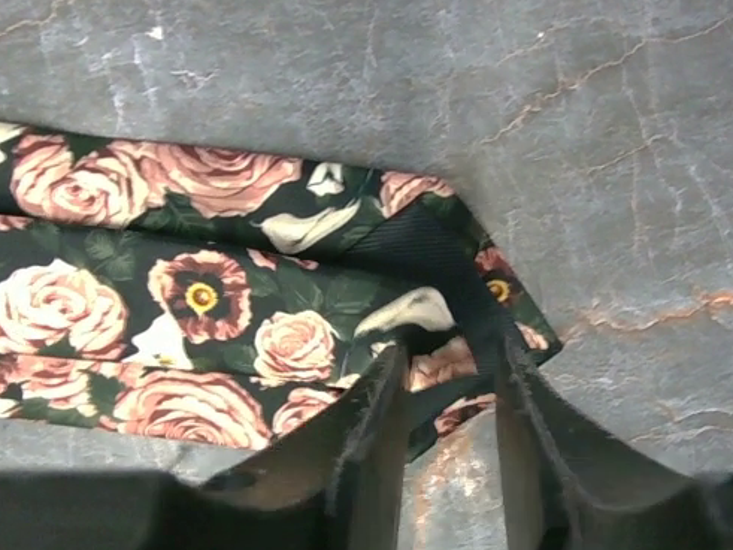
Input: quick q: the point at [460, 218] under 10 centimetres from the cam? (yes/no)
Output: No
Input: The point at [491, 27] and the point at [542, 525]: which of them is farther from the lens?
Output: The point at [491, 27]
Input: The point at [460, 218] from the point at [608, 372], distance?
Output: 6.1 centimetres
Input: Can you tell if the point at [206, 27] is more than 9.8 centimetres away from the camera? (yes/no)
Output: Yes
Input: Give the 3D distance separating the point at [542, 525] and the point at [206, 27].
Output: 13.7 centimetres
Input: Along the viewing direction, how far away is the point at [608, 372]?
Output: 17.2 centimetres
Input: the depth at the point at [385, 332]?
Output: 15.9 centimetres
